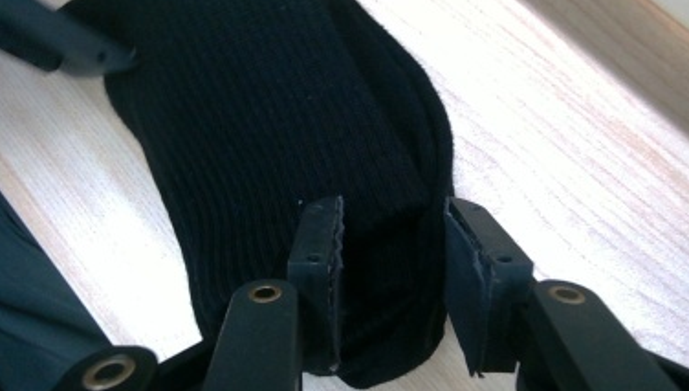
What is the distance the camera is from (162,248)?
0.146 m

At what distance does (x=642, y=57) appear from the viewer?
0.122m

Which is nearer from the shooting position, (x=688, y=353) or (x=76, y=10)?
(x=688, y=353)

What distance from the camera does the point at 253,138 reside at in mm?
122

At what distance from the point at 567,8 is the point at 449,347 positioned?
11.4cm

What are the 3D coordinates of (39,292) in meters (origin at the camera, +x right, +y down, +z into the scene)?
(-0.159, 0.051, 0.210)

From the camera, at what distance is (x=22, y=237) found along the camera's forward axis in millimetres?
208

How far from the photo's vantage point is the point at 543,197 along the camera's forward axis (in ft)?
0.406

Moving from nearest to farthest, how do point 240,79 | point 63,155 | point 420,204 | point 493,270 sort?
point 493,270 → point 420,204 → point 240,79 → point 63,155

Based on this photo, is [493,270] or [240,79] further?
[240,79]

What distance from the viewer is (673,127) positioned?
0.118m

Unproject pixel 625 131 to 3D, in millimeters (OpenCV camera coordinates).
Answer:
(88, -20, 121)

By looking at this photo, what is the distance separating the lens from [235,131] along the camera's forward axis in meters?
0.124

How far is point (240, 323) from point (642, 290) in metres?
0.118

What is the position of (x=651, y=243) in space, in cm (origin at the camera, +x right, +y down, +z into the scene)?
(9.3, 1.4, 11.6)

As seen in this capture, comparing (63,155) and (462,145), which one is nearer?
(462,145)

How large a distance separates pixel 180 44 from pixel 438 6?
87 mm

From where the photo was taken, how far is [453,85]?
0.133 metres

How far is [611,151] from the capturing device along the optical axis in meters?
0.121

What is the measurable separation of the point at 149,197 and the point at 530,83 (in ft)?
0.458

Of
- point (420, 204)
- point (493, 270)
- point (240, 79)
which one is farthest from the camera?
point (240, 79)

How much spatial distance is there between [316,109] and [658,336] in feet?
0.399
